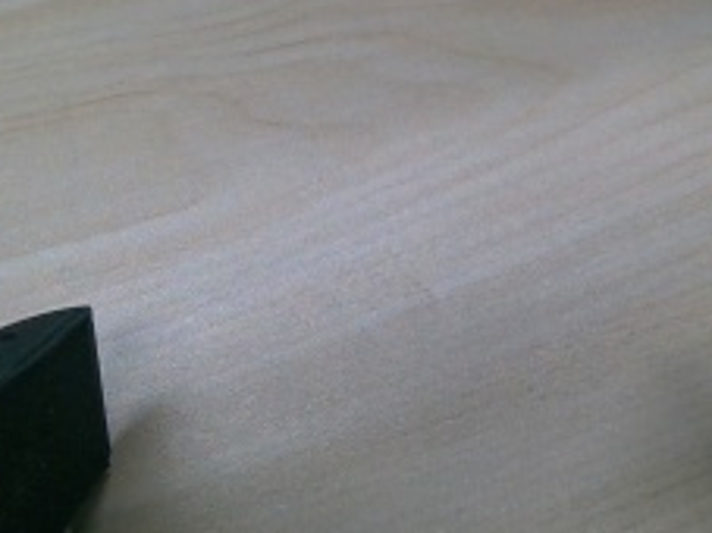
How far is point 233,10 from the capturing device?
0.177m

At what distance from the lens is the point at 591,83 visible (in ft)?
0.537

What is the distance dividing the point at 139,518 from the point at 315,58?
113 mm

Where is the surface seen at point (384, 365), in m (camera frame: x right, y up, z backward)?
(0.005, -0.019, -0.128)

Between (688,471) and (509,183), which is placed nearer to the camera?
(688,471)

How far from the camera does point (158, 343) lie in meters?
0.130

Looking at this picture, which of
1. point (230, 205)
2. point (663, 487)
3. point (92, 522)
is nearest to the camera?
point (92, 522)

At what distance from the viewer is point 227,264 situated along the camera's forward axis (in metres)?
0.139

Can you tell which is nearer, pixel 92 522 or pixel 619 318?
pixel 92 522

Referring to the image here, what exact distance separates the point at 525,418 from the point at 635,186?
60mm

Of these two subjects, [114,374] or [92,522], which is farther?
[114,374]

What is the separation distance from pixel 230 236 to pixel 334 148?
32mm

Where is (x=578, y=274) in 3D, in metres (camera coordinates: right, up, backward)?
(0.045, -0.002, -0.137)

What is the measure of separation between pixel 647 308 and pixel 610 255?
0.013m

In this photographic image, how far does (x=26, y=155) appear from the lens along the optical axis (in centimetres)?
15.4

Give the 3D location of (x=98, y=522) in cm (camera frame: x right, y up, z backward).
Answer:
(-3.7, -3.7, -9.8)

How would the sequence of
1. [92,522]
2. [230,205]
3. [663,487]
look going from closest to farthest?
[92,522]
[663,487]
[230,205]

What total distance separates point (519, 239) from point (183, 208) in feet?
0.235

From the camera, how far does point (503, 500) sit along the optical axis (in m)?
0.115

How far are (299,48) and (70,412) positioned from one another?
4.55 inches

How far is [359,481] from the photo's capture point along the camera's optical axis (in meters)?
0.116

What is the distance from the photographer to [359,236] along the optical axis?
14.2cm

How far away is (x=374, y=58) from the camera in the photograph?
0.553 feet
